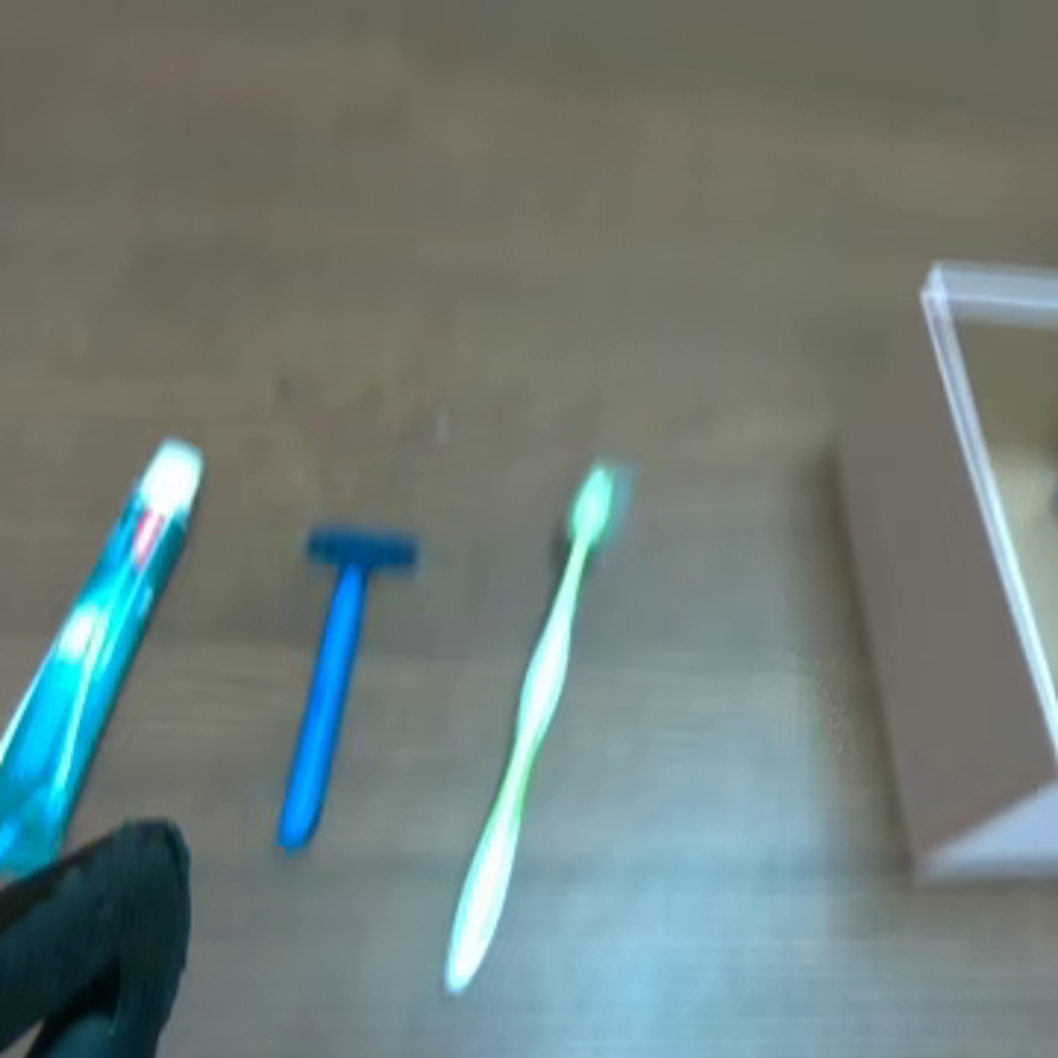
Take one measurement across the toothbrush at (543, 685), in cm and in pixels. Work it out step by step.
True span ~ 19.0 cm
Edges: (451, 991), (610, 465)
Span in pixels = sqrt((610 - 451)**2 + (991 - 465)**2) = 550 px
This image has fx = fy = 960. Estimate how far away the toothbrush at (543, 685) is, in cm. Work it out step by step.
Depth = focal length * true span / span in pixels = 960 * 19.0 / 550 = 33.2 cm
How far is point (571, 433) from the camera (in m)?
0.406
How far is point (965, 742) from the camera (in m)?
0.300
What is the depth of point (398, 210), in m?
0.462
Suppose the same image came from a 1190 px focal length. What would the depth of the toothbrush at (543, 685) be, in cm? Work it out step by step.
Depth = focal length * true span / span in pixels = 1190 * 19.0 / 550 = 41.1 cm
